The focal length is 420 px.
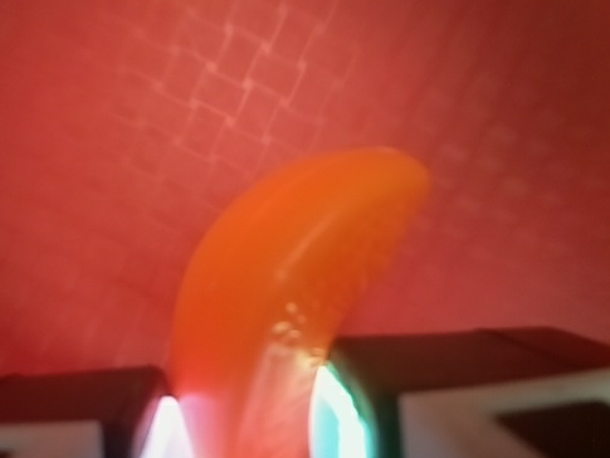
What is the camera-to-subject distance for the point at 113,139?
8.2cm

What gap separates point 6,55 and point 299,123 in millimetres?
64

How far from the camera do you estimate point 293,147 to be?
0.087m

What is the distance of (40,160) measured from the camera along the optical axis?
0.266ft

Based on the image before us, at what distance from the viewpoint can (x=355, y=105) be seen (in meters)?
0.088

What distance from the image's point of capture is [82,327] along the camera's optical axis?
8.4 centimetres

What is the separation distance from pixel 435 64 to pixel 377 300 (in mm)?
51

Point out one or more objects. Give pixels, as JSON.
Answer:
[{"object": "orange crescent", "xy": [291, 320]}]

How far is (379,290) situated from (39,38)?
0.295 feet

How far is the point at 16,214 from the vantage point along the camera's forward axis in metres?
0.081

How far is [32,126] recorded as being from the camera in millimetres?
80

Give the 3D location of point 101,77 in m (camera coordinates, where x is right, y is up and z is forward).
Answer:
(-0.042, 0.032, 0.082)

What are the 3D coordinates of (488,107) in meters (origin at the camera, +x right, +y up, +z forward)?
(0.039, 0.026, 0.092)

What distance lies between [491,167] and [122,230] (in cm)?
7.9

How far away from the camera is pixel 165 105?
8.3cm
